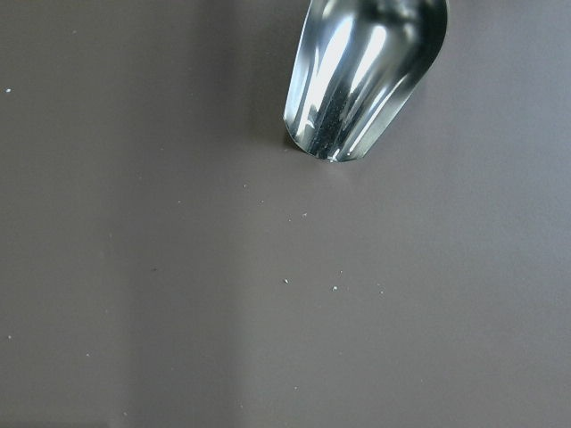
From the viewpoint of this photo, the point at (339, 214) is 0.330 m away.
From the look of it, the point at (201, 330) is 0.333 m from the camera.
The distance from the camera to the point at (380, 67) is 0.298 m.
The depth at the point at (331, 125) is 0.308 m.
The point at (448, 221) appears at a camera distance of 0.329 m.
